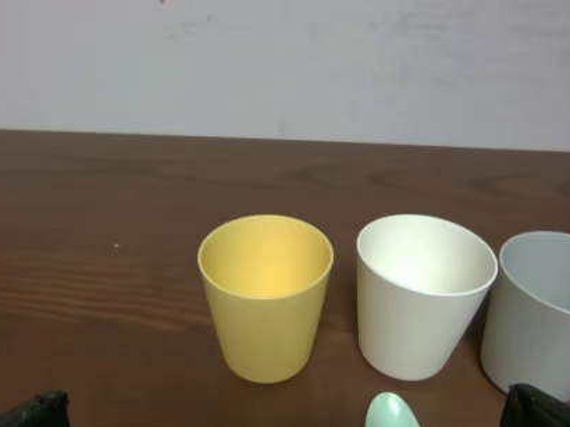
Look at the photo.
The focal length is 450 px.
The breadth of the cups is about 0.069 m.
In real life, the cups is about 0.099 m long.
